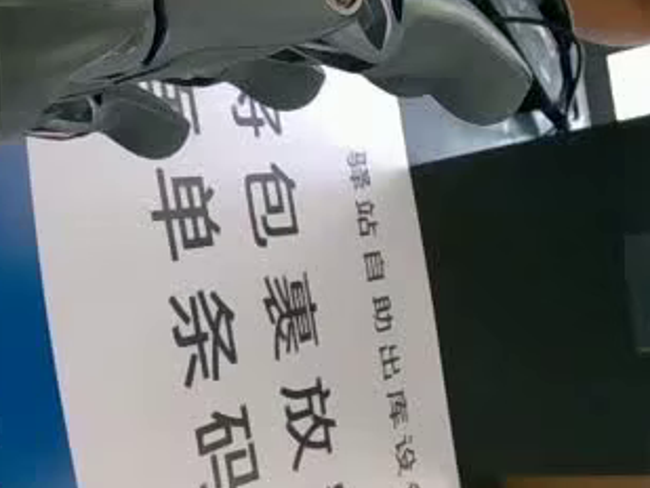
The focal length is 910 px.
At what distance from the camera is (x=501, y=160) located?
396mm

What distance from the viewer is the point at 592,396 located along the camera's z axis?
382 millimetres

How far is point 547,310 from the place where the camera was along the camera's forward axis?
38.9 centimetres

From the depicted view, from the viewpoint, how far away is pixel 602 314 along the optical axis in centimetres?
37.7

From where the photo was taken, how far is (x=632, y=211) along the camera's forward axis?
1.202ft

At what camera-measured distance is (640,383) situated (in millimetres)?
370

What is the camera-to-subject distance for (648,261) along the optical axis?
364mm

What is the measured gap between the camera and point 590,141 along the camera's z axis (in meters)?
0.374
